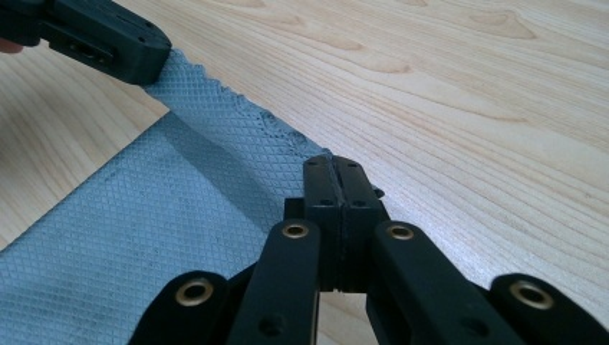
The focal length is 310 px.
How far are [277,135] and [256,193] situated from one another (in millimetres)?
28

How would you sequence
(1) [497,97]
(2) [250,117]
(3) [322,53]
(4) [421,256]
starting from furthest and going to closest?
(3) [322,53], (1) [497,97], (2) [250,117], (4) [421,256]

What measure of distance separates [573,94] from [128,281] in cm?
22.8

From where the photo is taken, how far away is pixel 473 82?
0.17 m

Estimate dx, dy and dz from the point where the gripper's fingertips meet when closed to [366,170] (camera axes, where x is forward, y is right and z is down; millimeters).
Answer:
(38, 21, -7)

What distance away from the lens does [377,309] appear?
0.07 meters

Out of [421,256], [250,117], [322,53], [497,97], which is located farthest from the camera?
[322,53]

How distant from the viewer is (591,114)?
15.2cm

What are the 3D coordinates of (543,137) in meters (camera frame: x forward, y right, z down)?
(0.149, 0.115, -0.017)

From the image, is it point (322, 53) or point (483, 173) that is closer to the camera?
point (483, 173)

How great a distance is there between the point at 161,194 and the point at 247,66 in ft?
0.31

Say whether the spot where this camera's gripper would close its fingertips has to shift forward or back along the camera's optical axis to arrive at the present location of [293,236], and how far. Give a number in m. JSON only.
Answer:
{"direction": "back", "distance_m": 0.043}

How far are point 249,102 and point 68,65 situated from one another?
167 mm

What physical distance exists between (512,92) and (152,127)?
0.20 metres

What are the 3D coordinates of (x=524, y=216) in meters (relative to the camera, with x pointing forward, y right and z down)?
(0.132, 0.094, 0.019)

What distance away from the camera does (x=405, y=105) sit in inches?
6.56

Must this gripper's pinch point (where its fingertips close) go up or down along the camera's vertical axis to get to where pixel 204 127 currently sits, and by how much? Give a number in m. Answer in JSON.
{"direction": "up", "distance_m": 0.026}

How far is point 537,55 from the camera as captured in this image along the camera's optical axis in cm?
17.4

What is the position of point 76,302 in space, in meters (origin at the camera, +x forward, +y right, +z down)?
(0.134, -0.098, 0.056)

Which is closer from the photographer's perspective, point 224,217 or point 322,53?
point 224,217

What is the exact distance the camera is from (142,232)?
0.14m

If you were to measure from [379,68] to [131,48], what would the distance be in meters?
0.13

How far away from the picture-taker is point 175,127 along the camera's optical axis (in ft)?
0.56

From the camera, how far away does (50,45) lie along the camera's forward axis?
12.0 cm

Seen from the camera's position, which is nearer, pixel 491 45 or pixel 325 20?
pixel 491 45

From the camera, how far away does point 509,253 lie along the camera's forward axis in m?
0.12

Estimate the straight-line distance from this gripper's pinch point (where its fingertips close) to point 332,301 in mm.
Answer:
46
